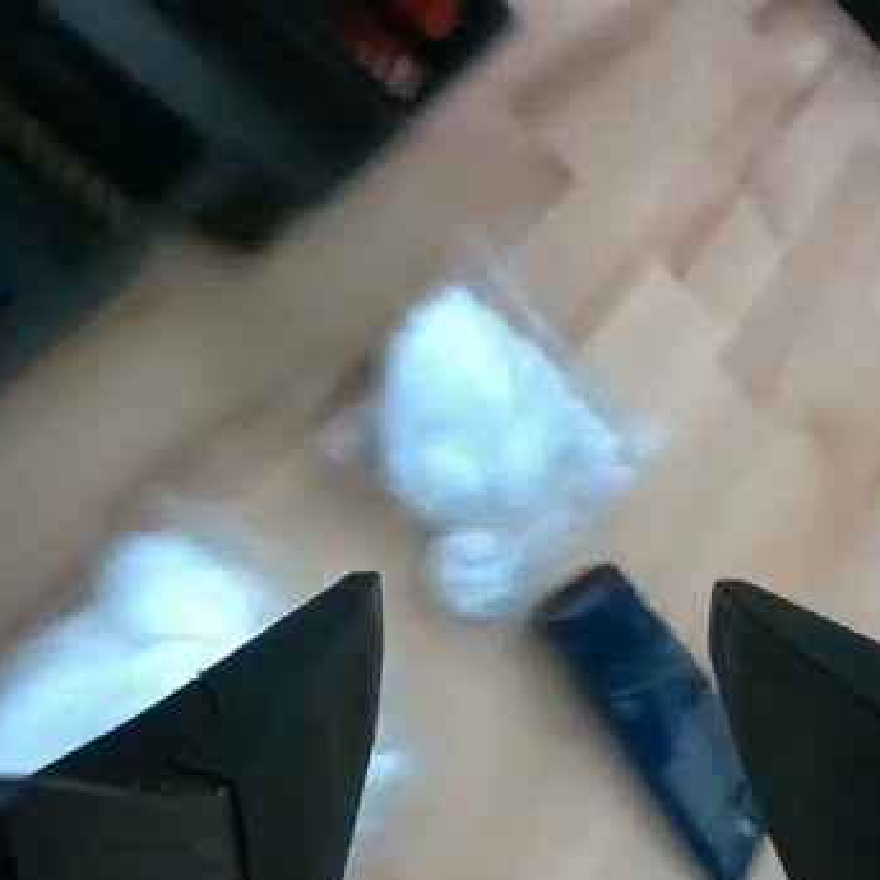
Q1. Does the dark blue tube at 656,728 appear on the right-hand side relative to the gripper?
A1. Yes.

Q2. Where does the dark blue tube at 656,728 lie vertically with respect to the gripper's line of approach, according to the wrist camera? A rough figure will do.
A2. Down by 92 mm.

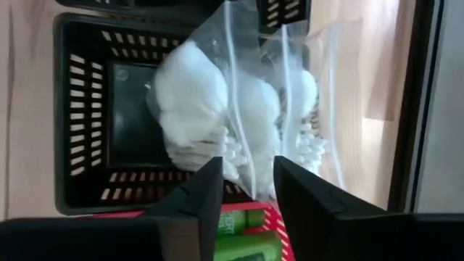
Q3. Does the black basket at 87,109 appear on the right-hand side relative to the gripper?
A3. No.

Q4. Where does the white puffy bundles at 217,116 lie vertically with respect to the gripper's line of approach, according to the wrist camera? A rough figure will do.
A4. Up by 16 mm.

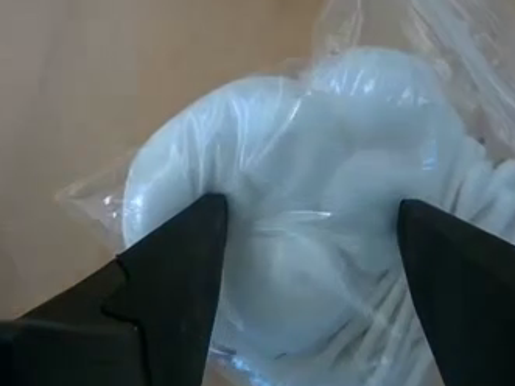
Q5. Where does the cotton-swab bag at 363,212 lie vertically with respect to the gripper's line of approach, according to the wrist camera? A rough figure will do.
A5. Up by 4 mm.

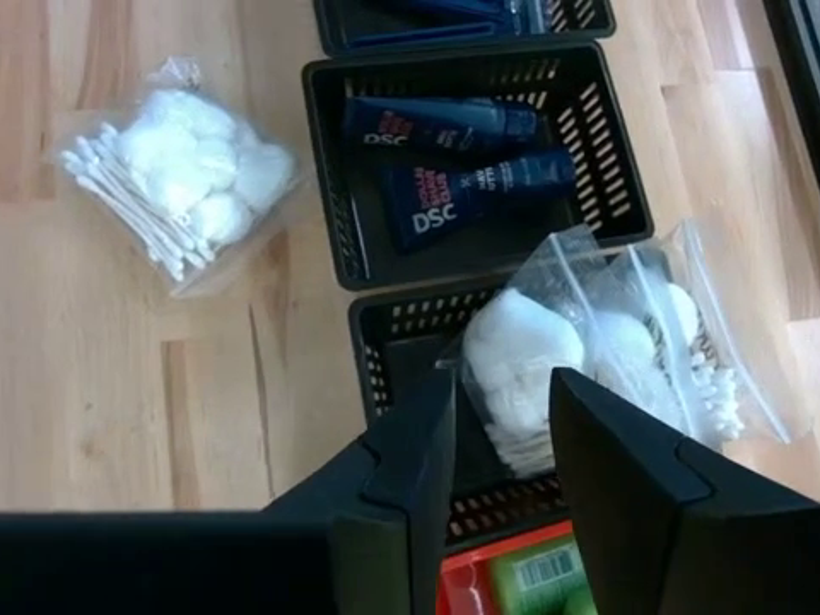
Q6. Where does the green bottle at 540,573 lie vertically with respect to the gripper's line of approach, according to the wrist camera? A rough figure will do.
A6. Down by 147 mm.

